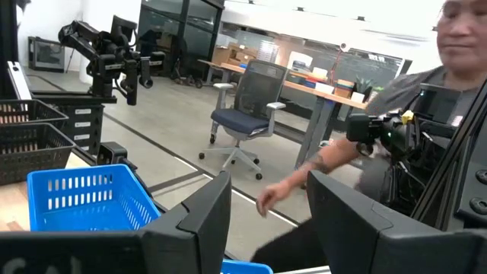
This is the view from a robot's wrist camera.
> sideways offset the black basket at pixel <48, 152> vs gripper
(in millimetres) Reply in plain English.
I need to move sideways to line up with the black basket at pixel <48, 152>, and the move is 314mm to the left.
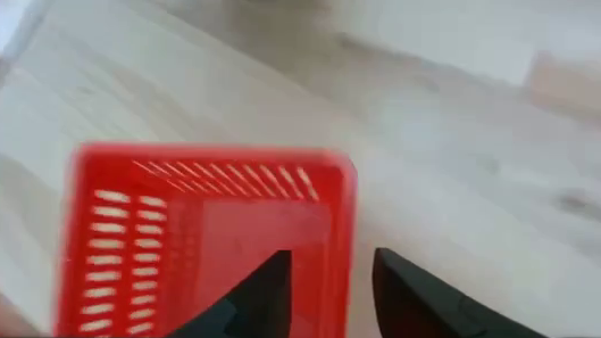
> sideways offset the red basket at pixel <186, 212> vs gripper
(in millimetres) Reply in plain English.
I need to move sideways to line up with the red basket at pixel <186, 212>, and the move is 74mm to the left.
